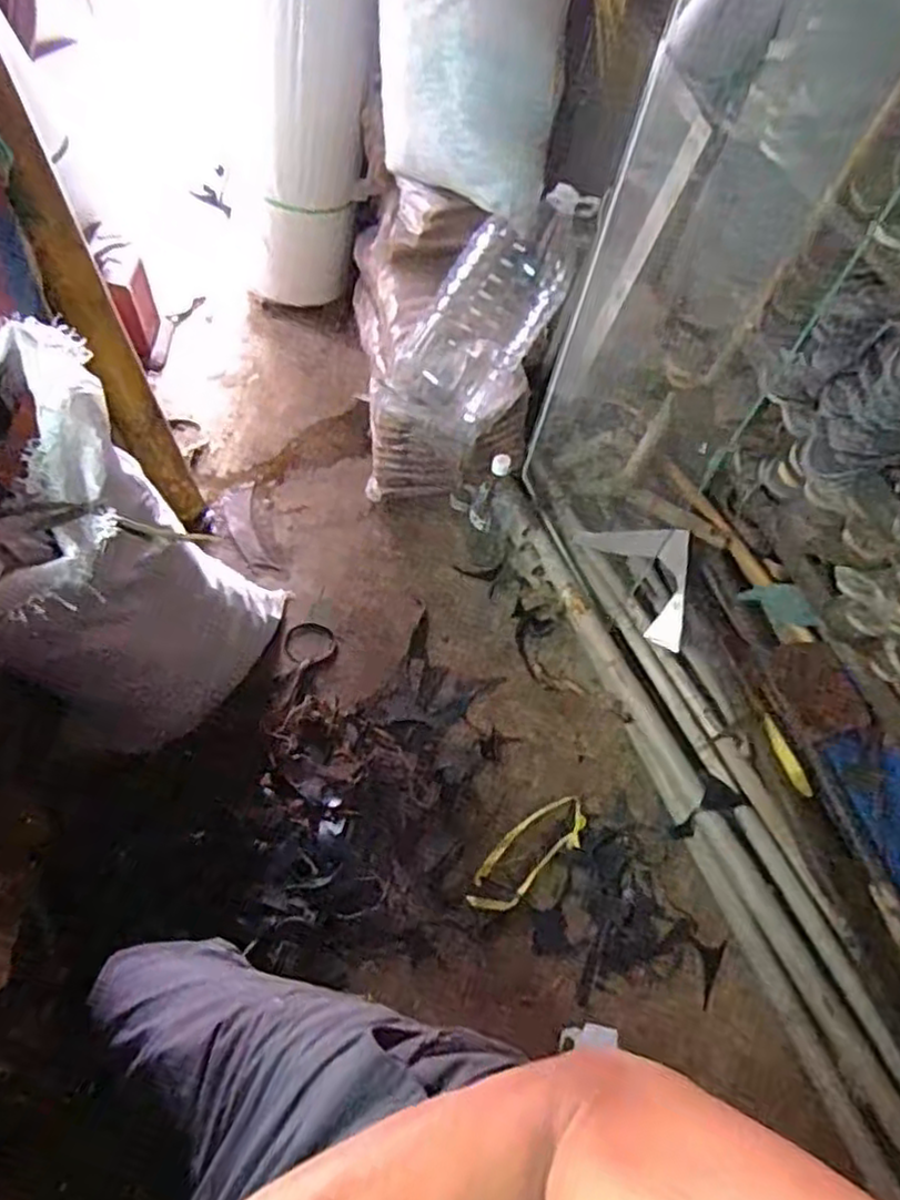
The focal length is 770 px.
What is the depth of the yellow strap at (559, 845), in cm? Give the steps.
Endpoints: (471, 908), (582, 803)
Real size ≈ 25.5 cm
Size in the image = √((582 - 471)² + (908 - 803)²) = 153 px
Distance = focal length × real size / size in the image = 770 × 25.5 / 153 = 128.3 cm
